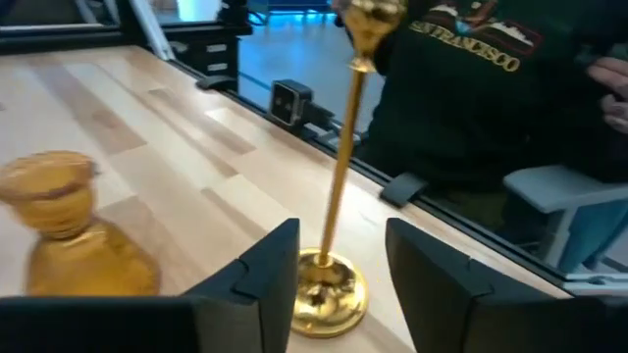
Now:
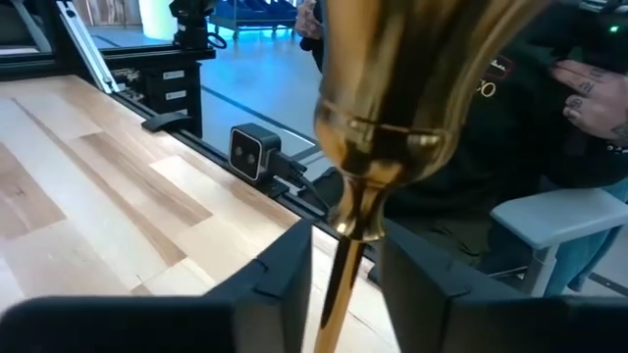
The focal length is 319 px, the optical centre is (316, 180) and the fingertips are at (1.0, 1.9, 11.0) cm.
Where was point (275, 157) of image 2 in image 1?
[307, 106]
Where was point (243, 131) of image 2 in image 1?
[283, 84]
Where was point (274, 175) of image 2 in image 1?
[306, 122]
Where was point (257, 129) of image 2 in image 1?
[294, 84]
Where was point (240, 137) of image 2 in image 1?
[280, 89]
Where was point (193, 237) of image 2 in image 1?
[243, 162]
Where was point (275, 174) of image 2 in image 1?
[307, 121]
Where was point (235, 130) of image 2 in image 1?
[277, 84]
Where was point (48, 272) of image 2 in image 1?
[141, 175]
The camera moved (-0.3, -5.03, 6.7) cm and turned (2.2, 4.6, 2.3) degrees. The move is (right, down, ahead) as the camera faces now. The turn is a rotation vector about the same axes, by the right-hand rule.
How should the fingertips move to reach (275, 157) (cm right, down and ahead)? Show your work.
Same point in image 1: (307, 106)
Lens distortion: small
Without the rotation = (307, 106) rotated by (-2.2, -4.6, -2.3) degrees = (279, 119)
Disparity in y = 119 - 157 = -38 px
Pixels from centre = 119 - 180 = -61 px
Depth = (focal length * move down - pixels from centre * move ahead) / disparity = (319 * (-5.03) - (-61) * 6.7) / (-38) = (-1604.57 - (-408.7)) / (-38) = -1195.87 / (-38) = 31.5 cm
Right of the camera = (x - centre x) * depth / focal length = (275 - 316) * 31.5 / 319 = -4.0 cm
Down from the camera = (y - centre y) * depth / focal length = (157 - 180) * 31.5 / 319 = -2.3 cm
Offset = (right, down, depth) - fingertips = (-4.0, -2.3, 31.5) - (1.0, 1.9, 11.0) = (-5.0, -4.2, 20.5) cm
Would the fingertips close on that exact spot? no
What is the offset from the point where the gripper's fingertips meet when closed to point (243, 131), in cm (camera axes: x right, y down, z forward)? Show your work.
Same point in image 1: (283, 84)
Lens distortion: small
Without the rotation = (283, 84) rotated by (-2.2, -4.6, -2.3) degrees = (254, 98)
Disparity in y = 98 - 131 = -33 px
Pixels from centre = 98 - 180 = -82 px
Depth = (focal length * move down - pixels from centre * move ahead) / disparity = (319 * (-5.03) - (-82) * 6.7) / (-33) = (-1604.57 - (-549.4)) / (-33) = -1055.17 / (-33) = 32.0 cm
Right of the camera = (x - centre x) * depth / focal length = (243 - 316) * 32.0 / 319 = -7.3 cm
Down from the camera = (y - centre y) * depth / focal length = (131 - 180) * 32.0 / 319 = -4.9 cm
Offset = (right, down, depth) - fingertips = (-7.3, -4.9, 32.0) - (1.0, 1.9, 11.0) = (-8.3, -6.8, 21.0) cm
Would the fingertips close on that exact spot? no
